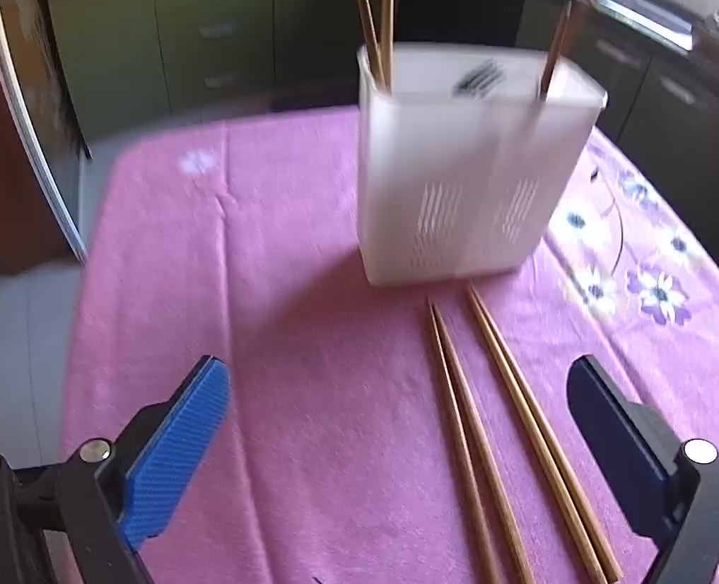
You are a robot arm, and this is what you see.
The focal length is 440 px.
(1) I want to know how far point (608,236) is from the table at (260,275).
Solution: About 31.6 cm
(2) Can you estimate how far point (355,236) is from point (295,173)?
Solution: About 9.9 cm
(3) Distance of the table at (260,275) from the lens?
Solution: About 32.4 cm
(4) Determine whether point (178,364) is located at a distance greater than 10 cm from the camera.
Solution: Yes
